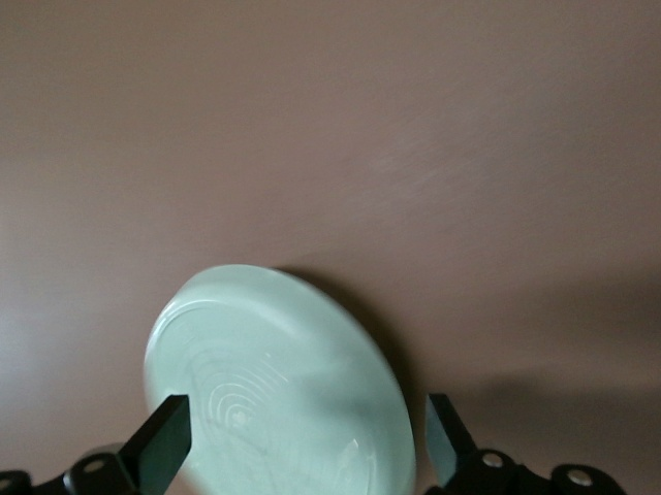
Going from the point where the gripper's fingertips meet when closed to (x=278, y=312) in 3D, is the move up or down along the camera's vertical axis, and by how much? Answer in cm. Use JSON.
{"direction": "up", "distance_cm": 2.9}

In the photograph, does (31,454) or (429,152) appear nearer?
(429,152)

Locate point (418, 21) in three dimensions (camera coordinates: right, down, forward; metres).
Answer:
(0.041, -0.111, 0.190)

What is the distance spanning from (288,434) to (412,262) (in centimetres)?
11.8

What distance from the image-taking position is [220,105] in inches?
9.98

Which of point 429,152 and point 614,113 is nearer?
point 614,113

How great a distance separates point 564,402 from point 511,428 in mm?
28

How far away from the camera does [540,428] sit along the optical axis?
18.7 cm

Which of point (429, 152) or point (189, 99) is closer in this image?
point (429, 152)

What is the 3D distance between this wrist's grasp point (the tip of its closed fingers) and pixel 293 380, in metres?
0.053

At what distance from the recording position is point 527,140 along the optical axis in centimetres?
17.5

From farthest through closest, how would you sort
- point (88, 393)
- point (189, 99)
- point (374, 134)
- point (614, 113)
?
point (88, 393), point (189, 99), point (374, 134), point (614, 113)

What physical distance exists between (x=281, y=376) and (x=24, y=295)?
323 millimetres

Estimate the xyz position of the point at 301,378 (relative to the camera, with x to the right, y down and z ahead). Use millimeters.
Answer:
(-17, 68, 213)

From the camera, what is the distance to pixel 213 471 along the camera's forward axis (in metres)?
0.253

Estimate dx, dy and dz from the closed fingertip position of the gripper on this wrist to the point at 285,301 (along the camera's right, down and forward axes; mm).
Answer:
(-16, -35, 54)

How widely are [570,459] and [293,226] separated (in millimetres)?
181

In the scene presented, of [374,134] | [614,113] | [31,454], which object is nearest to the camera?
[614,113]

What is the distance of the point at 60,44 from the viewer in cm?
32.0

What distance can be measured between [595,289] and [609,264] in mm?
12

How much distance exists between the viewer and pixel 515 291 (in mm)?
184

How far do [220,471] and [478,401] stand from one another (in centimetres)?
16.5

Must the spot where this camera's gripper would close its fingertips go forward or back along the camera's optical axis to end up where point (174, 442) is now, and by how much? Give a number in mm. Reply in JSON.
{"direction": "back", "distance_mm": 30}

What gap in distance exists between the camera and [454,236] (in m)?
0.194

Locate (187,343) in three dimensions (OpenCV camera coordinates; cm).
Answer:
(-9.2, 5.8, 25.1)

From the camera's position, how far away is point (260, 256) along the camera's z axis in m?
0.251

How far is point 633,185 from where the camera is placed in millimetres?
160
